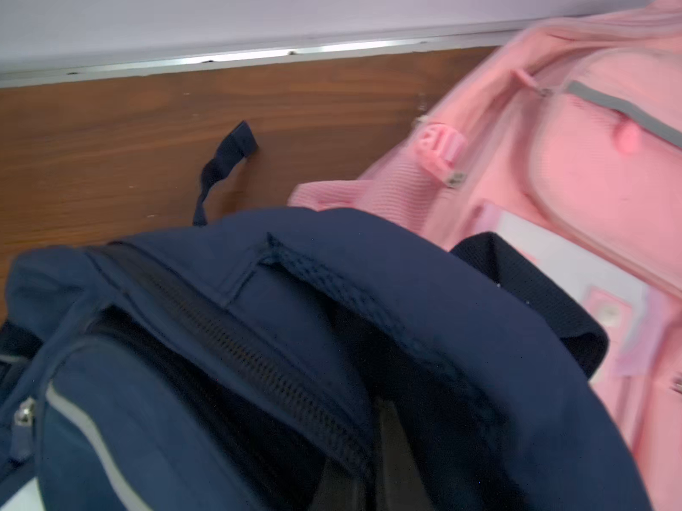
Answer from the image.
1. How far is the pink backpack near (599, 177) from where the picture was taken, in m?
Approximately 0.181 metres
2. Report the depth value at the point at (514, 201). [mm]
Approximately 184 millimetres
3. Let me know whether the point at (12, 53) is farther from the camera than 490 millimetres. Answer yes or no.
No
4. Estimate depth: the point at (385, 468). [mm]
Approximately 66 millimetres
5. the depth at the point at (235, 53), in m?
Approximately 0.297 metres
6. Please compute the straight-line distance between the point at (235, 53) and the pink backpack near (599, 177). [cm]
Approximately 33.5 centimetres
